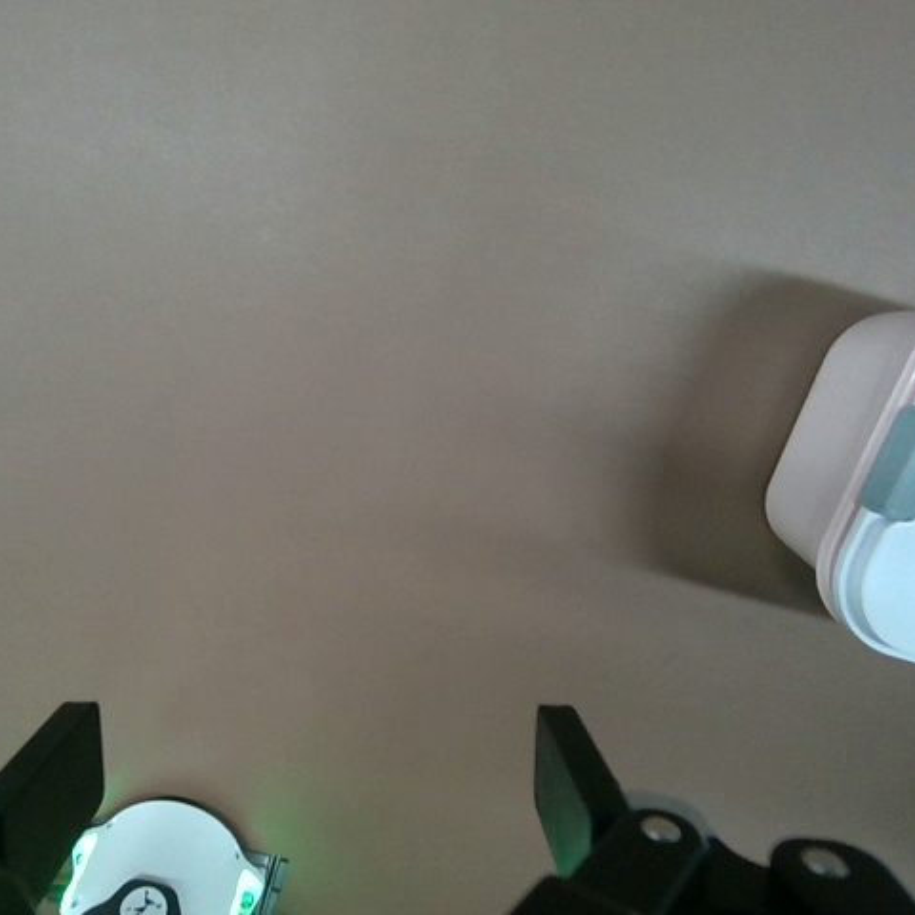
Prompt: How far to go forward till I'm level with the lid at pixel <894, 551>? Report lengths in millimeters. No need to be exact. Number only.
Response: 289

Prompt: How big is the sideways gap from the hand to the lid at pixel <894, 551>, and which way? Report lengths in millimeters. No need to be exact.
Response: right: 339

